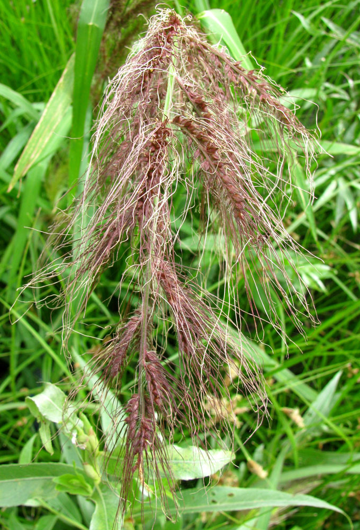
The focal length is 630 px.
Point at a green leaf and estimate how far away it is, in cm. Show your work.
Location: (241, 500)
Edges: (144, 510), (339, 508)
Size in pixels = sqrt((339 - 144)**2 + (510 - 508)**2) = 195 px
True size ~ 9.0 cm
Distance from the camera = focal length * true size / size in pixels = 630 * 9.0 / 195 = 29.1 cm
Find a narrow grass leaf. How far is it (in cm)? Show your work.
Location: (46, 123)
Edges: (9, 190), (74, 58)
Size in pixels = sqrt((74 - 9)**2 + (190 - 58)**2) = 147 px
True size ~ 7.8 cm
Distance from the camera = focal length * true size / size in pixels = 630 * 7.8 / 147 = 33.4 cm
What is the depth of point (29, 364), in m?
0.425
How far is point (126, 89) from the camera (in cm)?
23.3
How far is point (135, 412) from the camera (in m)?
0.212
